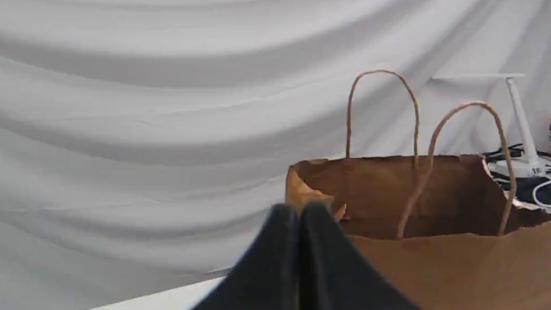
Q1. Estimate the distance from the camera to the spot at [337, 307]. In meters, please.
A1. 0.07 m.

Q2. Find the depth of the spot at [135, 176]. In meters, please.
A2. 1.38 m.

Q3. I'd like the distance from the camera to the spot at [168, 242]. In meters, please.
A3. 1.48 m.

